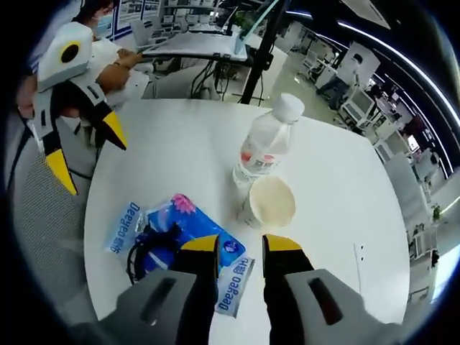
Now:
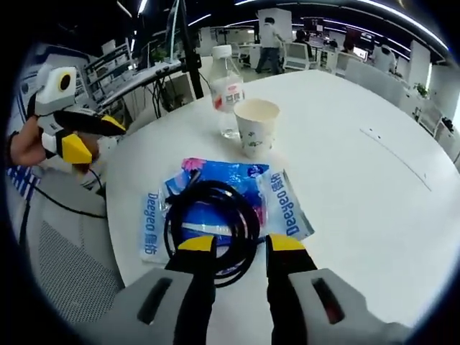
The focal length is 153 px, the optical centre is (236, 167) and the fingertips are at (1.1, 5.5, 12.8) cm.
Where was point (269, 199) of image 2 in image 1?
[225, 276]
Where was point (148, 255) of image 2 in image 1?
[112, 252]
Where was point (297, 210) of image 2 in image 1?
[237, 299]
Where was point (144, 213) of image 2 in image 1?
[120, 221]
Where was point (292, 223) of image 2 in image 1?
[227, 303]
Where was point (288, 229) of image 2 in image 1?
[221, 304]
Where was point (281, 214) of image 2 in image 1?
[225, 292]
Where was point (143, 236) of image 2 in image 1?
[113, 237]
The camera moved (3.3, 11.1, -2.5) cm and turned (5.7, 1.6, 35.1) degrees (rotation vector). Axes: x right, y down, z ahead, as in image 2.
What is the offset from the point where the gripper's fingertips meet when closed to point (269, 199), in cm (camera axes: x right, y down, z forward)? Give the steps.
In image 1: (225, 276)
Lens distortion: too large to triangulate
Estimated depth: about 18.6 cm
Right of the camera: about 4.2 cm
Down from the camera: about 4.0 cm
Offset = (right, down, depth) - fingertips = (4.2, 4.0, 18.6) - (1.1, 5.5, 12.8) = (3.1, -1.5, 5.8) cm
Between the fingers? no
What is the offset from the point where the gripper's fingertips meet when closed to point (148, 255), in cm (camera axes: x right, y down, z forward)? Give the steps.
In image 1: (112, 252)
Lens distortion: too large to triangulate
Estimated depth: about 14.4 cm
Right of the camera: about -11.0 cm
Down from the camera: about 11.0 cm
Offset = (right, down, depth) - fingertips = (-11.0, 11.0, 14.4) - (1.1, 5.5, 12.8) = (-12.1, 5.5, 1.6) cm
Between the fingers? no
